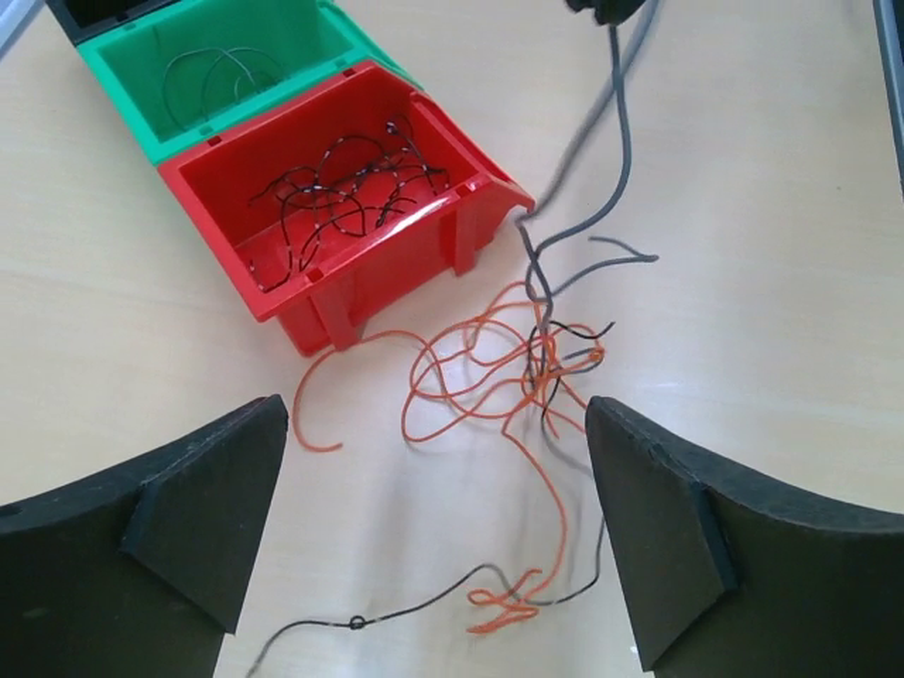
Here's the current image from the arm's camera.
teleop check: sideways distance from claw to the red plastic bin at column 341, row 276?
left 5.2 centimetres

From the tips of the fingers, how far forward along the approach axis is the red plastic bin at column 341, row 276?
about 12.1 centimetres

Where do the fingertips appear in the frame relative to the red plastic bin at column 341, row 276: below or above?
below

